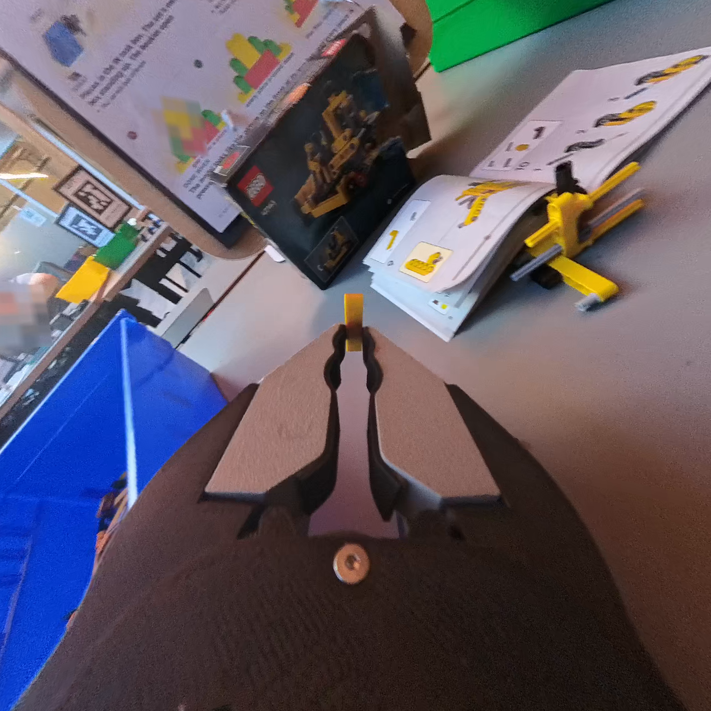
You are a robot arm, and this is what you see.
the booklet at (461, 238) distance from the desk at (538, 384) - 92 mm
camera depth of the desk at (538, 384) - 143 mm
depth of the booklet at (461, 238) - 174 mm
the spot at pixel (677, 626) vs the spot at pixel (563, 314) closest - the spot at pixel (677, 626)
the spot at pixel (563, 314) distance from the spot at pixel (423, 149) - 268 mm
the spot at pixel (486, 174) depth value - 233 mm
